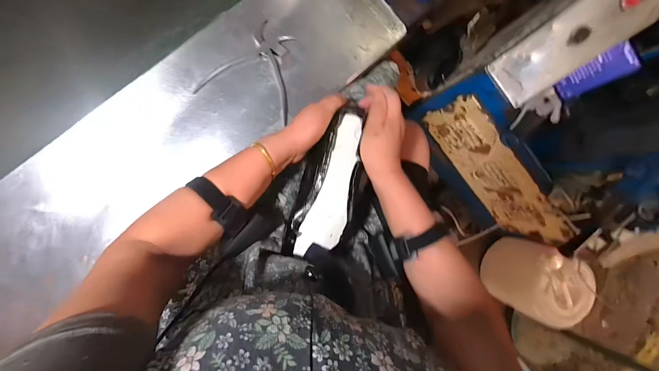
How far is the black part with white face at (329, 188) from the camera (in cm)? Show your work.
Opposite edges: (349, 101), (304, 257)
Physical span: about 23.6 cm
Span in the image = sqrt((349 - 304)^2 + (257 - 101)^2) = 162 px
Focal length: about 290 px
Distance from the camera = focal length * physical span / span in the image = 290 * 23.6 / 162 = 42.2 cm
